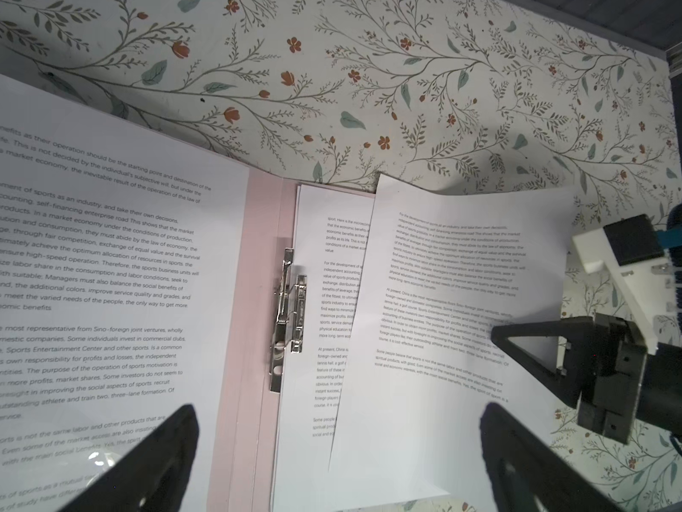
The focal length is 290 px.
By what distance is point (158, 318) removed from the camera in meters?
0.229

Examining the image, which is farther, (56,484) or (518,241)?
(518,241)

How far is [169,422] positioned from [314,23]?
15.23 inches

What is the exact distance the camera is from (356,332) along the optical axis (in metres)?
0.308

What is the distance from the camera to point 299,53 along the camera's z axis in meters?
0.322

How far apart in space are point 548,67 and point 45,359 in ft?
2.204

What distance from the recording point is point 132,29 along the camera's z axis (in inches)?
10.68

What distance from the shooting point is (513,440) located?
0.256ft

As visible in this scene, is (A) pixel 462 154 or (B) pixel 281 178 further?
(A) pixel 462 154

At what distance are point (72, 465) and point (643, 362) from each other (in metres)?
0.386

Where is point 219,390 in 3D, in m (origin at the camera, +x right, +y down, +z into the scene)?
(-0.110, 0.113, 0.259)

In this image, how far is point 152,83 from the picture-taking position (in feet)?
0.895

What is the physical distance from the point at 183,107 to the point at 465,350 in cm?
37.8

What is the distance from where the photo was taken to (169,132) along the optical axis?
0.897 ft

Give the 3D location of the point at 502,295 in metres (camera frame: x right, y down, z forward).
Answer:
(0.167, 0.038, 0.299)

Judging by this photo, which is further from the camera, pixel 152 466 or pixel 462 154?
pixel 462 154

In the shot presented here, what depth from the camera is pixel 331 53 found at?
0.334 m

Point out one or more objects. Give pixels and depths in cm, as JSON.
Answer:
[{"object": "files", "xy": [62, 265], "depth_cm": 19.5}, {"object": "bench", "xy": [371, 88], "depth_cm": 34.6}, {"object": "metal clip", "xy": [282, 318], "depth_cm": 28.6}, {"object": "folder", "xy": [258, 265], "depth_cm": 28.6}]
